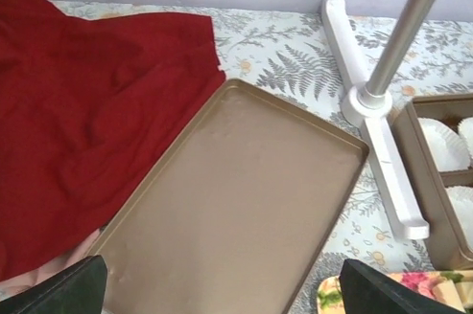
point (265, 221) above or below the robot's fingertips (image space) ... above
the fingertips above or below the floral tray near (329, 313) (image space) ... above
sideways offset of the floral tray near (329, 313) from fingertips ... 10.1 centimetres to the right
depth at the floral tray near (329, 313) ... 41.8 centimetres
